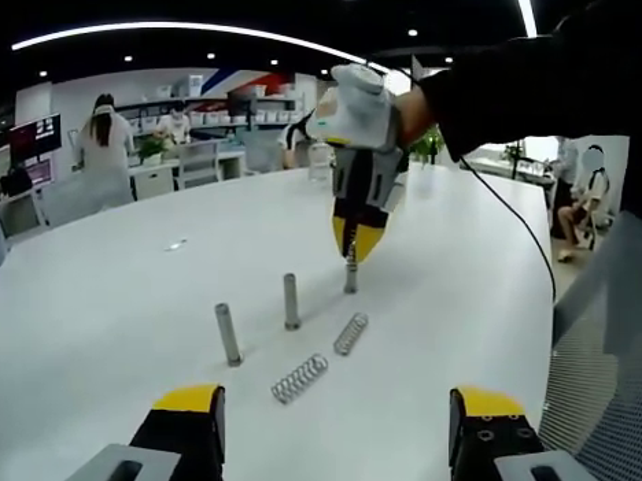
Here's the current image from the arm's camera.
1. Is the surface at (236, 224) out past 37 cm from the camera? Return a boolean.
True
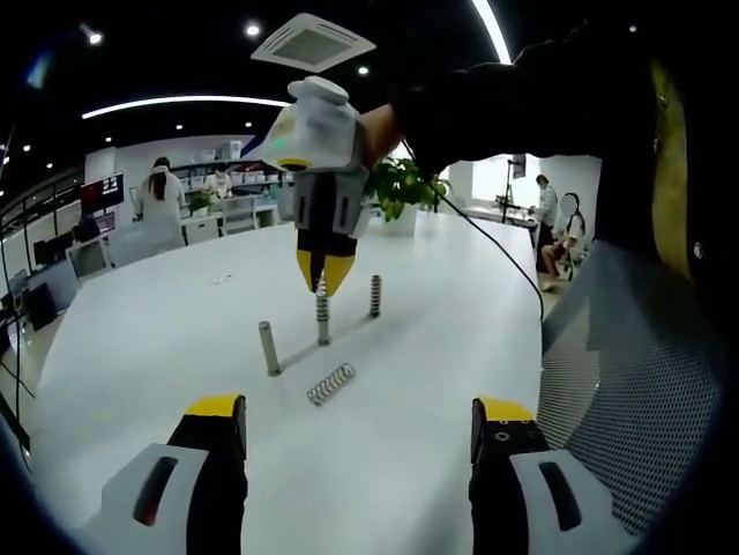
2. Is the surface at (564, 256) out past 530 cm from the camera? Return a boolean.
False
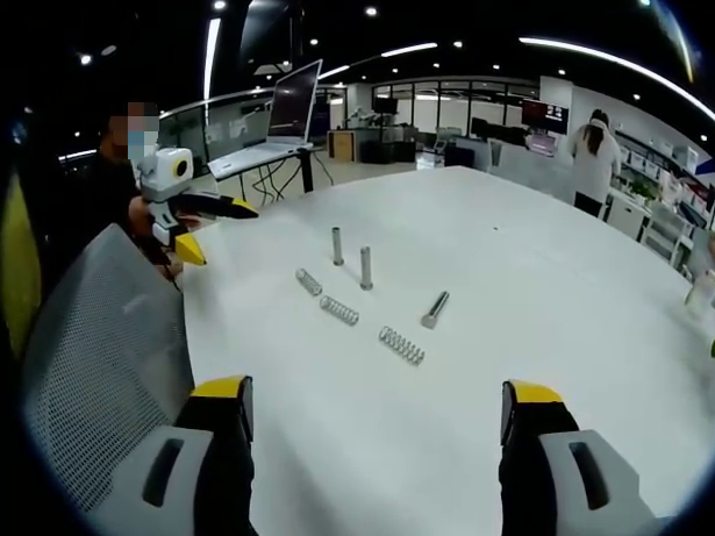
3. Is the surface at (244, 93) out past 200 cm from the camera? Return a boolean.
True
